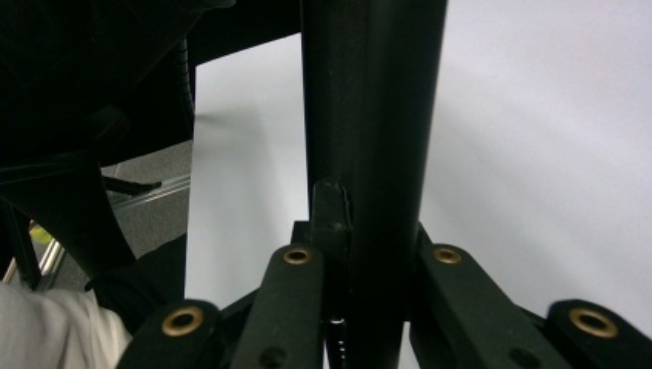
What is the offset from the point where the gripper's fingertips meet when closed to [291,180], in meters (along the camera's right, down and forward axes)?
(-0.033, -0.011, 0.131)

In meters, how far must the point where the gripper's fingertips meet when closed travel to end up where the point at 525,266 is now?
0.104

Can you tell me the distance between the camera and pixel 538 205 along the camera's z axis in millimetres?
183

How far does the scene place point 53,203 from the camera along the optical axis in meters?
0.305

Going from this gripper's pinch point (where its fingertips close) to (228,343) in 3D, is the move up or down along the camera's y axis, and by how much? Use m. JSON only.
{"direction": "down", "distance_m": 0.020}

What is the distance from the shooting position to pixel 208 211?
0.787 feet

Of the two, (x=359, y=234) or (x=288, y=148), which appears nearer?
(x=359, y=234)

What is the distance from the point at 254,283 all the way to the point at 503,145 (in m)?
0.182

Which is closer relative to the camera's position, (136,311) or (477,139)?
(477,139)

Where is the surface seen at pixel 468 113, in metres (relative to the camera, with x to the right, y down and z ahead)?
(0.110, -0.055, 0.255)

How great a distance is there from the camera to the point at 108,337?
0.914 ft

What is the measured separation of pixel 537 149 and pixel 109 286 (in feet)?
1.289

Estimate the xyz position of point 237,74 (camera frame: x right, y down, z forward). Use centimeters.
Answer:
(-10.6, -13.5, 40.7)

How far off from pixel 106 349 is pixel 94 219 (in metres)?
0.137

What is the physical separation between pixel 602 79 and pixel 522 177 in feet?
0.422

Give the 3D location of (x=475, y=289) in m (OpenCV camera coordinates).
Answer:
(0.028, 0.020, 0.062)

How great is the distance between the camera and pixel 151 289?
1.067 ft

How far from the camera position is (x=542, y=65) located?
280 millimetres

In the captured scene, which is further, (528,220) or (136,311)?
(136,311)

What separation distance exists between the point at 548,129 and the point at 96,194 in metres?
0.395

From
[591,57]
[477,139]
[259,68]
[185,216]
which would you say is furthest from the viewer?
[185,216]

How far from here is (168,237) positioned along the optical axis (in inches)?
46.63

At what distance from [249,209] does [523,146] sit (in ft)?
0.614

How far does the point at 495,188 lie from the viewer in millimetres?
198

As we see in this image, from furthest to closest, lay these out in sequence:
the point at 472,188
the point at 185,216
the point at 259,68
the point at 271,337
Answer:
the point at 185,216 > the point at 259,68 > the point at 472,188 > the point at 271,337

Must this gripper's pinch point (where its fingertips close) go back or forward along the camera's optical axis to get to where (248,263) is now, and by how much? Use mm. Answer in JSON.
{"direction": "forward", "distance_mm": 85}

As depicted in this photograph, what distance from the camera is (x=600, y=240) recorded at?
0.161 meters
